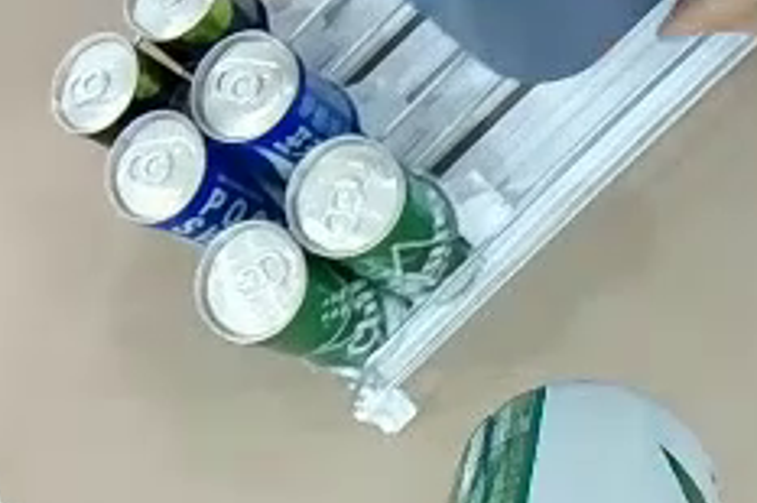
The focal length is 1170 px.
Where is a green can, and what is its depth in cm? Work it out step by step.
Location: (261, 293)
Opposite edges: (262, 346), (317, 262)
Span in the image = √((317 - 262)² + (346 - 262)²) = 100 px
Actual span ≈ 4.2 cm
Depth = focal length × actual span / span in the image = 1170 × 4.2 / 100 = 49.1 cm
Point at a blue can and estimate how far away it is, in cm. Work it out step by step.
Location: (261, 105)
Opposite edges: (237, 147), (304, 63)
Span in the image = √((304 - 237)² + (147 - 63)²) = 107 px
Actual span ≈ 4.6 cm
Depth = focal length × actual span / span in the image = 1170 × 4.6 / 107 = 50.3 cm
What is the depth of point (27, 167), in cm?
67.4
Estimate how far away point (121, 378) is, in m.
0.648
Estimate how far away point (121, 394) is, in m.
0.648
